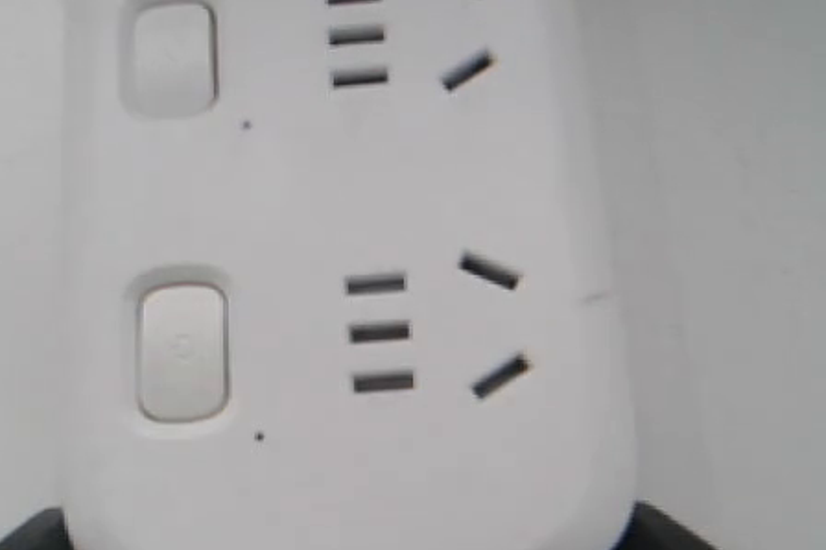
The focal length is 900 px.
The width across the switch at pixel (x=181, y=316) works out to 1.0 cm.
In the real world, the longest dimension of the switch at pixel (x=181, y=316) is about 1.6 cm.
The camera is separated from the switch at pixel (x=181, y=316) by 10.4 cm.
